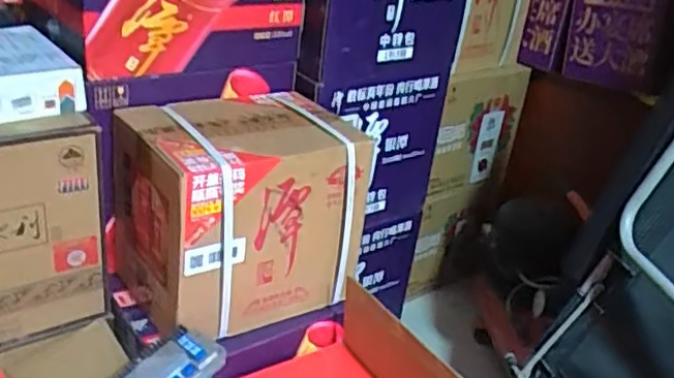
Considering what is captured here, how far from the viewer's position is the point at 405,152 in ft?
4.228

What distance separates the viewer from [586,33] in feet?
4.705

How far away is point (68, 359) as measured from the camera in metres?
0.921

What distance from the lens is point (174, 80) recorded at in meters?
0.949

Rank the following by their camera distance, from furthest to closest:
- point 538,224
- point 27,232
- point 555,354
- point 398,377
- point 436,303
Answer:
point 436,303 → point 538,224 → point 555,354 → point 398,377 → point 27,232

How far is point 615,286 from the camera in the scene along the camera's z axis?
3.313 feet

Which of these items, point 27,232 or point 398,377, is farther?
point 398,377

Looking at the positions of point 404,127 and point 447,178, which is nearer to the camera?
point 404,127

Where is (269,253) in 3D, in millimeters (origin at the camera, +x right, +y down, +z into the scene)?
(-96, 91, 934)

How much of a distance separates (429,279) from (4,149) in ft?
3.650

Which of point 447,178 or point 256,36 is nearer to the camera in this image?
point 256,36

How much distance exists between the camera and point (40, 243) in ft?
2.875

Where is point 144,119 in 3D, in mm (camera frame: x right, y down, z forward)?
(-262, -95, 897)

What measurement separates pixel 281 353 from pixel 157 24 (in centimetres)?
51.2

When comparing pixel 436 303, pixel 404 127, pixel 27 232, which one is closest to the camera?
pixel 27 232

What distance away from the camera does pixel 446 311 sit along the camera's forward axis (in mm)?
1609

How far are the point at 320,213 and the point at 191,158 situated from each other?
226 mm

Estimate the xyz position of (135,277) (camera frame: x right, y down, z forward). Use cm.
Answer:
(-30.6, 13.5, 100.5)

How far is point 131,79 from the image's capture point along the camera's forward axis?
0.925m

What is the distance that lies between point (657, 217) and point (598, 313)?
17.7 centimetres

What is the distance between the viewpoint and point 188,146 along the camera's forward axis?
848 mm

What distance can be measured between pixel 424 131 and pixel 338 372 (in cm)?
52.1

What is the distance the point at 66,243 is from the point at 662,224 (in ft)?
2.771
